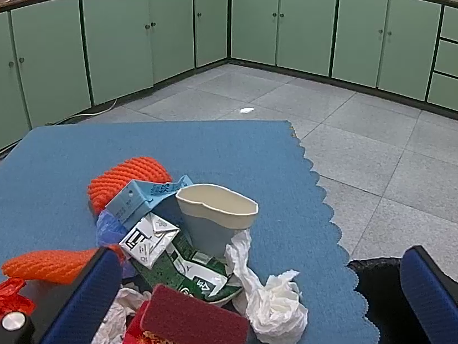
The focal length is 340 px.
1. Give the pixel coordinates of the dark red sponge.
column 193, row 328
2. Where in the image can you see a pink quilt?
Pink quilt not found.
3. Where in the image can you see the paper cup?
column 215, row 217
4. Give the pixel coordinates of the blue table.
column 37, row 182
